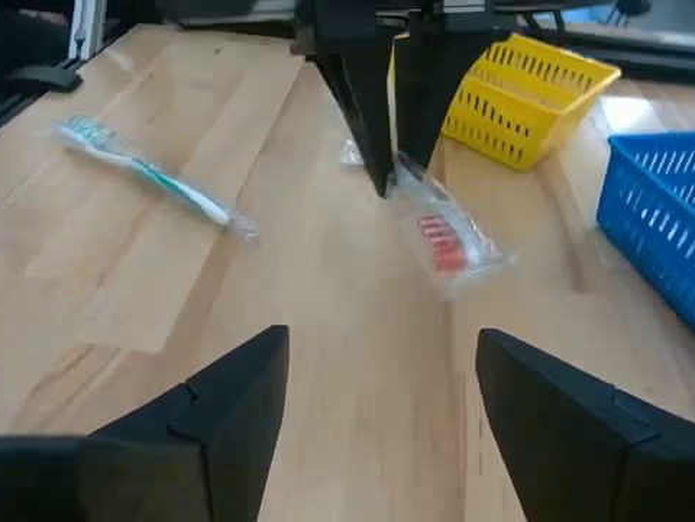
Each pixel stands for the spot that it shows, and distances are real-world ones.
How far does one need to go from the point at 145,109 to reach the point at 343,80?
0.249 meters

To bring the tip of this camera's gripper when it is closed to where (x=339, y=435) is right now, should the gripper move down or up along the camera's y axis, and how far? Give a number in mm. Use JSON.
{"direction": "down", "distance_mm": 54}

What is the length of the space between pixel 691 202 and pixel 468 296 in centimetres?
19.6

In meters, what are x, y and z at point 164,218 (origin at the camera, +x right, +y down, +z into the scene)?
(-0.112, -0.026, 0.288)

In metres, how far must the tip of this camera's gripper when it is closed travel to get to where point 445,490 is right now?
0.108

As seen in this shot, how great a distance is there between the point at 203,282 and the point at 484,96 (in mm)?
233

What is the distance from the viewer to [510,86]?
0.407 m

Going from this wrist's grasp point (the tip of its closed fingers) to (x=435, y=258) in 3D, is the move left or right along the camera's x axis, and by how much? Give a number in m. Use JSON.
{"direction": "right", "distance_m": 0.023}

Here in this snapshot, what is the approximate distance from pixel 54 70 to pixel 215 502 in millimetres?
454

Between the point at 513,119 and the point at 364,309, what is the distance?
0.603 feet

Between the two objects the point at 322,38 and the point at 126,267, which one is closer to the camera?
the point at 322,38

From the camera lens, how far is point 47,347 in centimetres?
21.8

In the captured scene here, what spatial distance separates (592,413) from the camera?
0.065 m

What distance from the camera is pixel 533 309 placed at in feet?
0.838

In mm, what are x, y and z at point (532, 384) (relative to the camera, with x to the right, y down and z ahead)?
(31, 21, 79)

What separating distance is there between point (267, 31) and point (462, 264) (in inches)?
17.33

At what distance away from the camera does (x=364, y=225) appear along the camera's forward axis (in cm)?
29.6

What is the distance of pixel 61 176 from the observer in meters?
0.311

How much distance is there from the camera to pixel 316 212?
301 mm

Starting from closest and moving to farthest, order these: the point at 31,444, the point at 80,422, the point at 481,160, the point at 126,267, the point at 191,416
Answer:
the point at 31,444, the point at 191,416, the point at 80,422, the point at 126,267, the point at 481,160

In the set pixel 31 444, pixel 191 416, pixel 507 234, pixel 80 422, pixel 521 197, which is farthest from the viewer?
pixel 521 197

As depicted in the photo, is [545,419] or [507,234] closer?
[545,419]

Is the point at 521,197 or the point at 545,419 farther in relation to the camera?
the point at 521,197

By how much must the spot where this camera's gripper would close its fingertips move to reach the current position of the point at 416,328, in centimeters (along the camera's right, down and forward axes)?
(2.5, 1.5, 13.2)

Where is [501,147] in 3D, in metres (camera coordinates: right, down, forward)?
(0.115, -0.084, 0.349)

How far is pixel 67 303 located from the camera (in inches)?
9.31

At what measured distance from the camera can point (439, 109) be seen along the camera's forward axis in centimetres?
20.8
